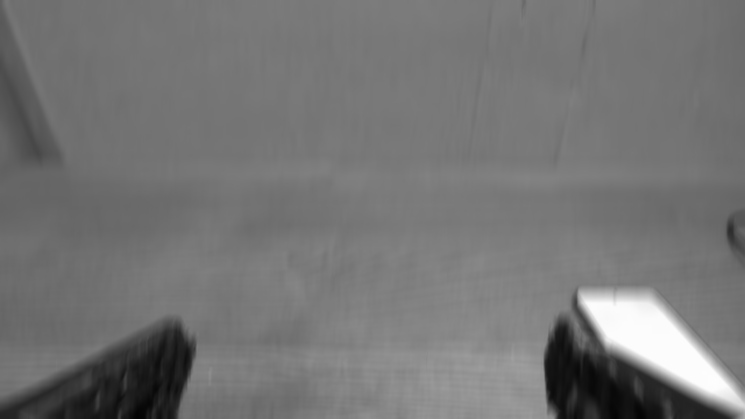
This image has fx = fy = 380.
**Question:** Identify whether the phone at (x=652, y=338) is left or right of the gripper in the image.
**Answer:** right

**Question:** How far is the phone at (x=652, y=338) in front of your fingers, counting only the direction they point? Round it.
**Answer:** 16 cm

